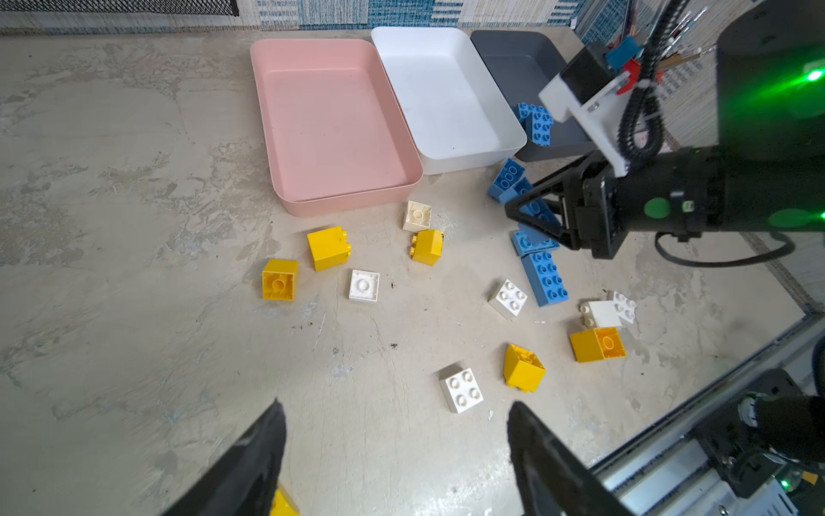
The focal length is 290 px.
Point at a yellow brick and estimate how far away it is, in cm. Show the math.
Position in the image: (331, 250)
Edge pixels: (311, 253), (348, 244)
Size in pixels = sqrt((348 - 311)^2 + (253 - 244)^2) = 38 px
Actual size ≈ 4.0 cm
Depth = focal length * actual size / size in pixels = 290 * 4.0 / 38 = 30.5 cm
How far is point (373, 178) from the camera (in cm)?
40.4
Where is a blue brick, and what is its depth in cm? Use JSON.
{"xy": [539, 267], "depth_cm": 37.3}
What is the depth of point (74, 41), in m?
0.406
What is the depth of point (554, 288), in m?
0.369
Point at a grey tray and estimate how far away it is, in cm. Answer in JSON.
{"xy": [522, 59], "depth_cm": 60.2}
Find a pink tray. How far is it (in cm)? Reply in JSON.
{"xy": [345, 162], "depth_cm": 40.6}
